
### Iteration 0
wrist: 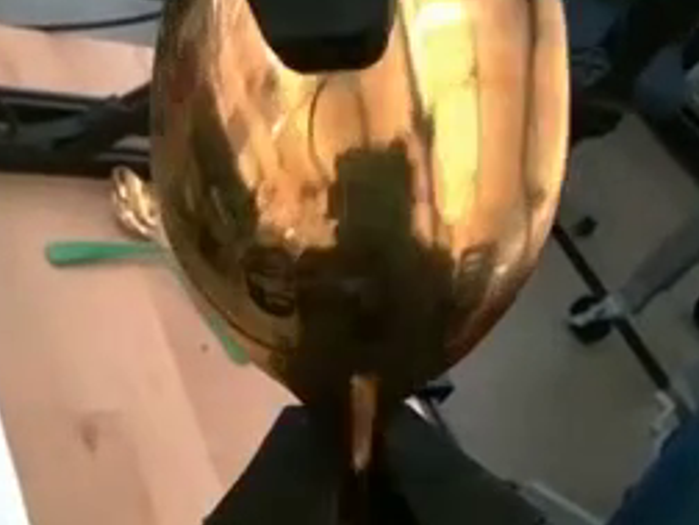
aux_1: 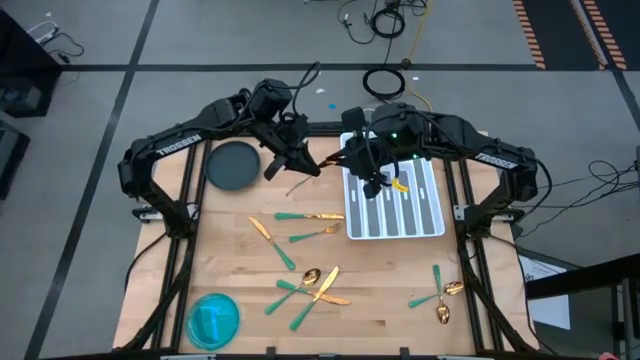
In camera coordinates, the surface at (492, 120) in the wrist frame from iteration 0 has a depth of 0.094 metres.

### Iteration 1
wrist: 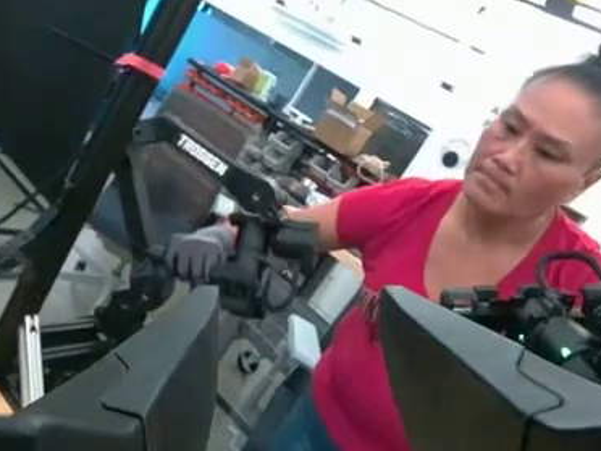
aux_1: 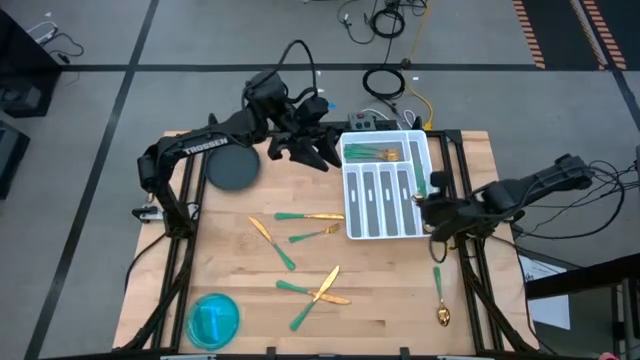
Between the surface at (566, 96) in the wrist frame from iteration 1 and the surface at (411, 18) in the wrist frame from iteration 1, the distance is 3.627 metres.

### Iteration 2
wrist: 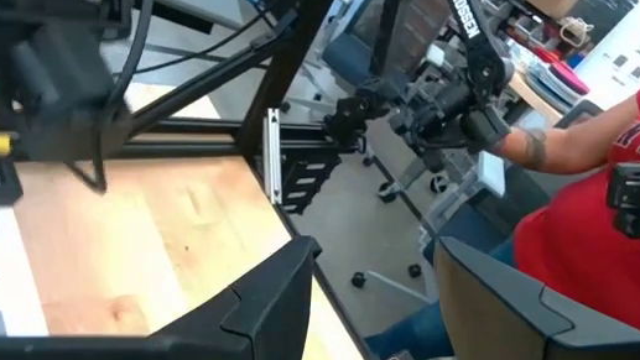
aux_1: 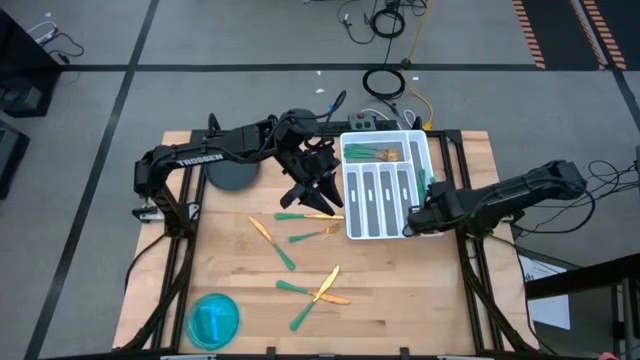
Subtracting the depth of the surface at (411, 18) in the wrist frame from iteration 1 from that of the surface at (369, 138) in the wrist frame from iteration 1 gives -0.547 metres.
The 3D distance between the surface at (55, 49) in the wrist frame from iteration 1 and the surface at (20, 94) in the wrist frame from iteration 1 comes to 0.413 metres.
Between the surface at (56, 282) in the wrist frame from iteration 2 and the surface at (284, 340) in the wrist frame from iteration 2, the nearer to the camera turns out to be the surface at (284, 340) in the wrist frame from iteration 2.
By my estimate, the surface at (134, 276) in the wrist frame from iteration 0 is 0.625 metres from the camera.
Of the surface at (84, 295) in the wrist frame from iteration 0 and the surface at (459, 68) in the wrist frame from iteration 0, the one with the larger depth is the surface at (84, 295) in the wrist frame from iteration 0.
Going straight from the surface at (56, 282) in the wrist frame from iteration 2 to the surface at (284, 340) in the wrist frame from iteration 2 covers 0.442 metres.
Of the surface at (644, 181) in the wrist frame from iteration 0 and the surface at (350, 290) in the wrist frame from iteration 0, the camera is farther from the surface at (644, 181) in the wrist frame from iteration 0.
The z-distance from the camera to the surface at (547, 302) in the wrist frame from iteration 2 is 0.065 metres.
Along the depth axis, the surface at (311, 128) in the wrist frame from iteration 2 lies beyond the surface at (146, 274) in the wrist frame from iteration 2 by 0.378 metres.
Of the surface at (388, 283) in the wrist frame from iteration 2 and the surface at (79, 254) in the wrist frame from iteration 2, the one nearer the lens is the surface at (79, 254) in the wrist frame from iteration 2.
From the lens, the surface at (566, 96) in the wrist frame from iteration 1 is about 0.658 metres away.
